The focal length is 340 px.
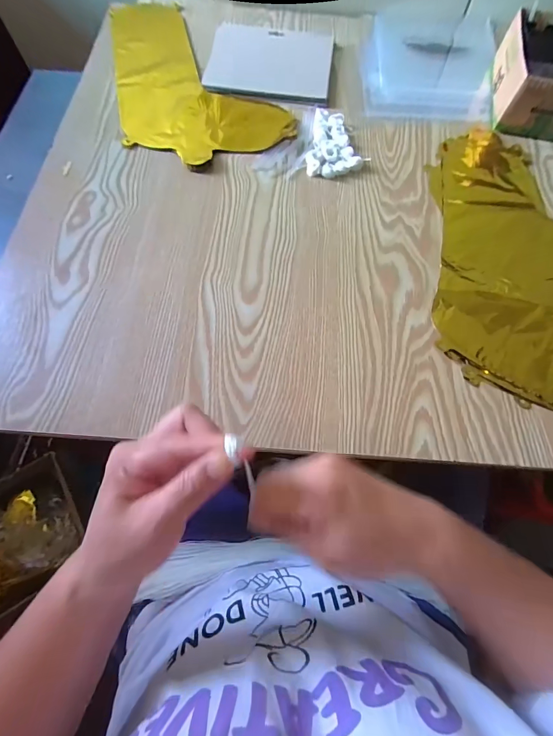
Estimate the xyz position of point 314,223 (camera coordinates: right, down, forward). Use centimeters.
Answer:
(4.9, -18.8, 44.6)

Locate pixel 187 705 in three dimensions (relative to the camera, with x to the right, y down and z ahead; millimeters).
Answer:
(-51, 195, 199)

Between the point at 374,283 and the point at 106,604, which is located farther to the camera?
the point at 374,283

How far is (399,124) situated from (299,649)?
0.661m

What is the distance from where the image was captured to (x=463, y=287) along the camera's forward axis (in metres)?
0.400

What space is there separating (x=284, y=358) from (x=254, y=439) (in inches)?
3.60

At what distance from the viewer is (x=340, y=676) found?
0.698ft

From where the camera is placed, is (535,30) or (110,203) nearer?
(110,203)

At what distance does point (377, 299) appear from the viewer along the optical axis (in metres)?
0.400

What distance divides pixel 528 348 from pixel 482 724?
326 mm

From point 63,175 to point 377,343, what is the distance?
18.63 inches

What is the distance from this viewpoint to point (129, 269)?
1.338ft

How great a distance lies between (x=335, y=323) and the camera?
385mm

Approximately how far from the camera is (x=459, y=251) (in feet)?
1.396

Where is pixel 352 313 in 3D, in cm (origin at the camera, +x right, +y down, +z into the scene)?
(8.6, -6.2, 39.1)

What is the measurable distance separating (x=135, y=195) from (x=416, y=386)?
429 mm

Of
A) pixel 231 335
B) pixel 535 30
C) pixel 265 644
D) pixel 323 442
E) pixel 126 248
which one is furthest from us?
pixel 535 30

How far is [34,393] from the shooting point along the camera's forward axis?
34.4 cm

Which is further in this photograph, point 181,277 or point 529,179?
point 529,179

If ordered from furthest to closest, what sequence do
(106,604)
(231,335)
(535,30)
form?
(535,30)
(231,335)
(106,604)

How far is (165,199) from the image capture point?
0.457 metres

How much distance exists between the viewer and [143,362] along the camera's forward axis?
36.1 cm

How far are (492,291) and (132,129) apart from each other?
0.535 meters
